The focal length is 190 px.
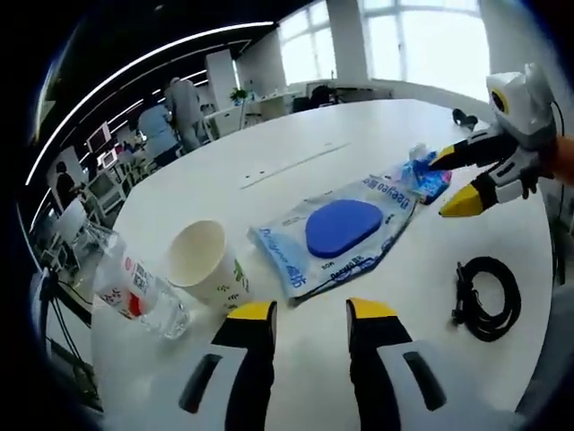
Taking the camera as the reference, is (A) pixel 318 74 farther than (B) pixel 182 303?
Yes

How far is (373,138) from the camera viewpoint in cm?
48.5

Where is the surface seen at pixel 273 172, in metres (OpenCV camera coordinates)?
(-0.068, -0.104, 0.395)

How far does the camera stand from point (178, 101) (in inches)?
62.14

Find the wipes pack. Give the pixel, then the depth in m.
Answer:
[336, 234], 0.222 m

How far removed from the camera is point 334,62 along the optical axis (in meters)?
2.227

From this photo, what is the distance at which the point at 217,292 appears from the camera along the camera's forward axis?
13.5cm

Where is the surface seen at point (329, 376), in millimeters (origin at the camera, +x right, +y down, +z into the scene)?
(21, 130, 119)

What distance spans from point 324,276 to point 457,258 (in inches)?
6.73

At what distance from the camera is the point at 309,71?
2846 millimetres

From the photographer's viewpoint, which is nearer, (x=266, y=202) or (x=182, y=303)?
(x=182, y=303)

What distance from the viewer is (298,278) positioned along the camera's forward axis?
0.620ft

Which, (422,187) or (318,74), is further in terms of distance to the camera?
(318,74)

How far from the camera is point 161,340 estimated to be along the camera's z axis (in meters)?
0.145

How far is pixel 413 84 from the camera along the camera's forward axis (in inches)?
61.74

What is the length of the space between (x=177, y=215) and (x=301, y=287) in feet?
1.059

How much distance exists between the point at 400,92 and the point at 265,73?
379.4 centimetres

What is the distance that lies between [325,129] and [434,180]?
425mm
